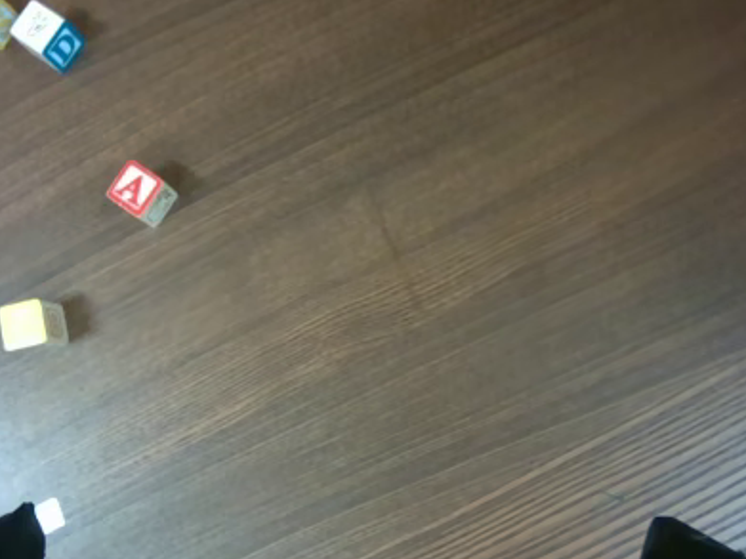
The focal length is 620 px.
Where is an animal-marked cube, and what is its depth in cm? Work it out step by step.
Position in the image: (44, 33)
Edges: (34, 54), (62, 18)
Size in the image = sqrt((62 - 34)^2 + (54 - 18)^2) = 46 px
Real size: about 3.2 cm
Depth = focal length * real size / size in the image = 620 * 3.2 / 46 = 43.1 cm
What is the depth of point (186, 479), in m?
0.422
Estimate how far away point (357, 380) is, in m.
0.419
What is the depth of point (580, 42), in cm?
43.2
